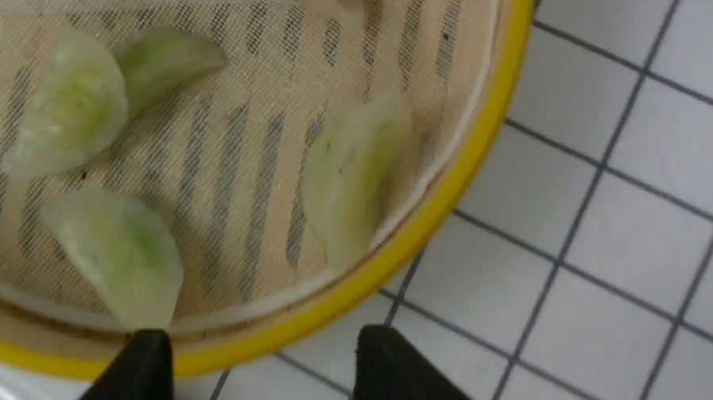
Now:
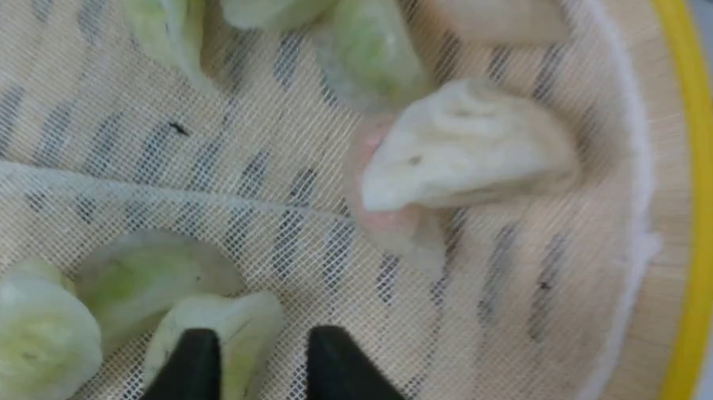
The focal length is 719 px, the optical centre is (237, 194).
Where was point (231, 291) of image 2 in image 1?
[217, 66]
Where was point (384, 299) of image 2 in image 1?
[330, 58]
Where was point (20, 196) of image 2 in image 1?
[63, 12]
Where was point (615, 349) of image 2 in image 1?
[489, 57]
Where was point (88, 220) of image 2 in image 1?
[112, 25]
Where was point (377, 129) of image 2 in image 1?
out of view
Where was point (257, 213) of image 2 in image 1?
[233, 5]
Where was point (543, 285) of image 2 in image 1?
[444, 36]
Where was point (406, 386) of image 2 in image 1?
[350, 119]
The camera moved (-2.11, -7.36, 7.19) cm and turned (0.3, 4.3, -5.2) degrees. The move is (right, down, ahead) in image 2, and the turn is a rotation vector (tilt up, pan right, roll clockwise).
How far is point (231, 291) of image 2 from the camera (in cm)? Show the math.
In image 1: (217, 66)
Lens distortion: small
Without the rotation = (217, 66) rotated by (-0.3, -4.3, 5.2) degrees = (174, 66)
Shift in y = 66 − 291 = -225 px
Pixels from centre = 66 − 194 = -128 px
Depth = (focal length × move down − pixels from centre × move ahead) ÷ shift = (719 × (-7.36) − (-128) × 7.19) ÷ (-225) = (-5291.84 − (-920.32)) ÷ (-225) = -4371.52 ÷ (-225) = 19.4 cm
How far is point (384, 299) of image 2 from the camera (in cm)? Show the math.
In image 1: (330, 58)
Lens distortion: small
Without the rotation = (330, 58) rotated by (-0.3, -4.3, 5.2) degrees = (287, 69)
Shift in y = 69 − 299 = -230 px
Pixels from centre = 69 − 194 = -125 px
Depth = (focal length × move down − pixels from centre × move ahead) ÷ shift = (719 × (-7.36) − (-125) × 7.19) ÷ (-230) = (-5291.84 − (-898.75)) ÷ (-230) = -4393.09 ÷ (-230) = 19.1 cm
